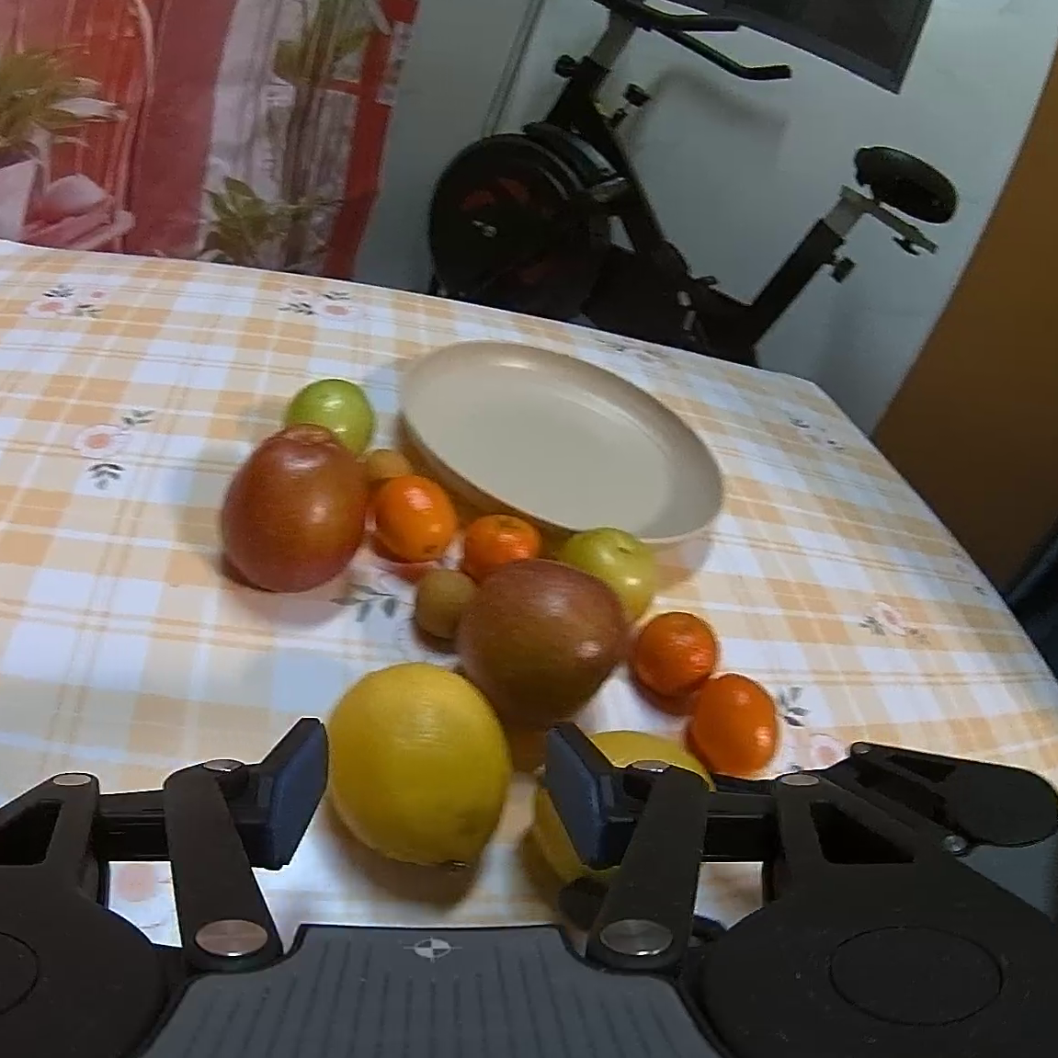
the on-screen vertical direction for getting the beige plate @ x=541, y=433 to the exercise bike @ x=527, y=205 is up
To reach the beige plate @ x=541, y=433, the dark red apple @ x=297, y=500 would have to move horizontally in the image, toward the right.
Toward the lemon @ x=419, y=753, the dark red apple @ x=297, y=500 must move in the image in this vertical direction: down.
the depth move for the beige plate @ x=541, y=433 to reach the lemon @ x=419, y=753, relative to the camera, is closer
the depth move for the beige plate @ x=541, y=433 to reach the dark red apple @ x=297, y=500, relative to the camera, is closer
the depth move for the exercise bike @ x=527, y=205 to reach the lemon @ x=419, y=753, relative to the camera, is closer
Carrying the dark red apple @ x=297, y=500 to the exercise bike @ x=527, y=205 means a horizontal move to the right in the frame.
